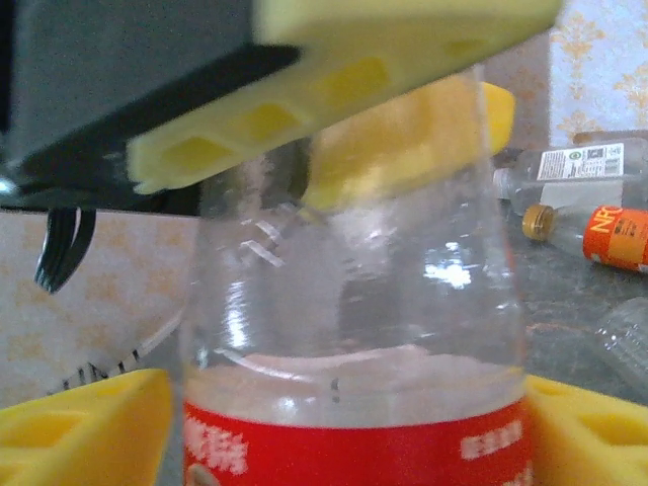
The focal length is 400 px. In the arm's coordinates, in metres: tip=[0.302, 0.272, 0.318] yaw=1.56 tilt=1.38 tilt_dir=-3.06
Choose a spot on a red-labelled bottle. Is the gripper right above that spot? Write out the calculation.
Red-labelled bottle: at (355, 304)
Spot straight below the gripper: (329, 388)
Error right in the picture ≈ 0.018 m
Error up in the picture ≈ -0.006 m (as if seen from straight overhead; perspective puts the point's pixel above the landing spot)
Picture right, in the arm's axes = (cos(yaw), sin(yaw)) = (cos(1.56), sin(1.56)) = (0.011, 1.000)
Picture up, in the arm's axes = (-sin(yaw), cos(yaw)) = (-1.000, 0.011)
Move = error right × picture right + error up × picture up = 0.018 × (0.011, 1.000) + (-0.006) × (-1.000, 0.011) = (0.006, 0.018) m
Target = tip + move = (0.302, 0.272) + (0.006, 0.018) = (0.308, 0.290) m
Length of the move = √(0.006² + 0.018²) = 0.019 m
Lined up (within 0.02 m)? 0.019 < 0.02, so yes
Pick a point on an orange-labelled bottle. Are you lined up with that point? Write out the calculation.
Orange-labelled bottle: at (613, 234)
Spot straight below the gripper: (329, 388)
Error right in the picture ≈ 0.190 m
Error up in the picture ≈ 0.248 m
Picture right, in the arm's axes = (cos(yaw), sin(yaw)) = (cos(1.56), sin(1.56)) = (0.011, 1.000)
Picture up, in the arm's axes = (-sin(yaw), cos(yaw)) = (-1.000, 0.011)
Move = error right × picture right + error up × picture up = 0.190 × (0.011, 1.000) + 0.248 × (-1.000, 0.011) = (-0.246, 0.193) m
Target = tip + move = (0.302, 0.272) + (-0.246, 0.193) = (0.056, 0.465) m
Length of the move = √((-0.246)² + 0.193²) = 0.313 m
Lined up (within 0.02 m)? 0.313 ≥ 0.02, so no
